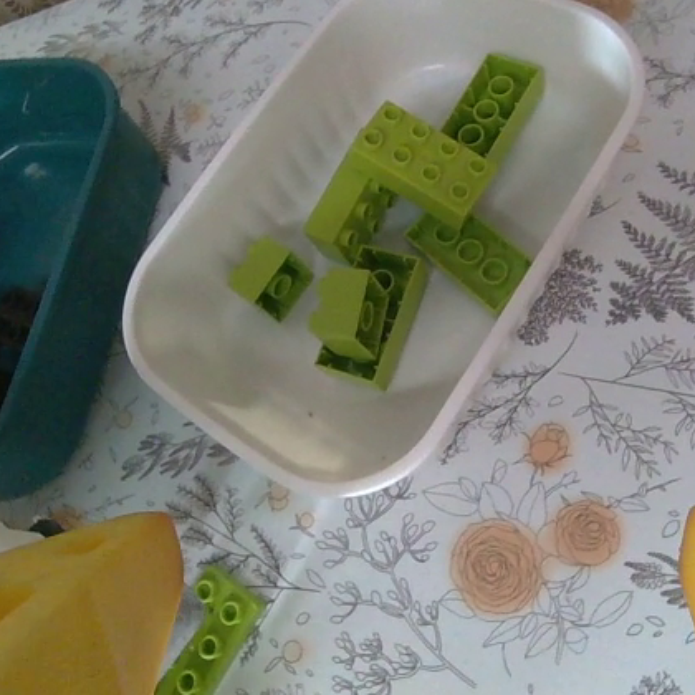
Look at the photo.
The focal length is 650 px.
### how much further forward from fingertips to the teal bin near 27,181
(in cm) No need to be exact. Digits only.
34

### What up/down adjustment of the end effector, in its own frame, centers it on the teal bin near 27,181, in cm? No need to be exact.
down 4

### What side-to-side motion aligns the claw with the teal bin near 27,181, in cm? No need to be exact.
left 26

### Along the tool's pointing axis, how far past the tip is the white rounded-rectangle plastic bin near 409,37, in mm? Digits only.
309

